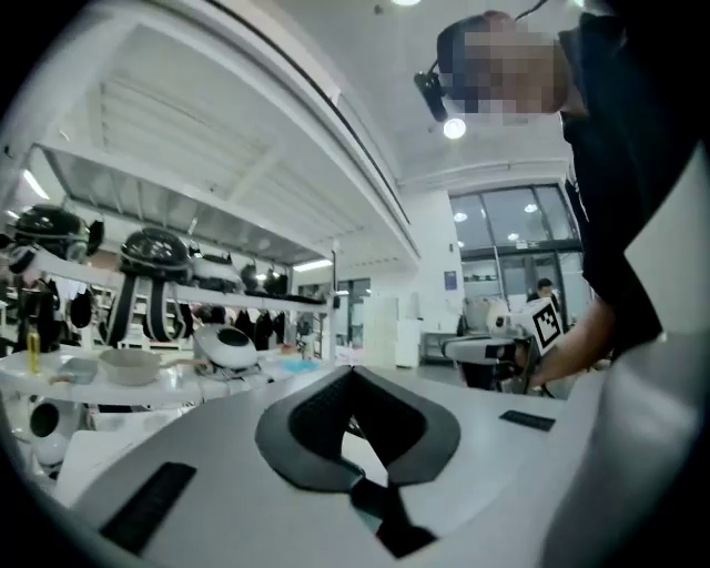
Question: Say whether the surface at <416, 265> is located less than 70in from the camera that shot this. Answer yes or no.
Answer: No.

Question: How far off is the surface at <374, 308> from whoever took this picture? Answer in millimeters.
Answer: About 4068mm.

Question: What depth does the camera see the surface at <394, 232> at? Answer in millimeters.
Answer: About 2459mm.

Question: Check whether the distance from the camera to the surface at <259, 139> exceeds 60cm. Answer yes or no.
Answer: Yes.

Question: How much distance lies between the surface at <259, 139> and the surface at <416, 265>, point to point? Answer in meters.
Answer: About 3.787m.

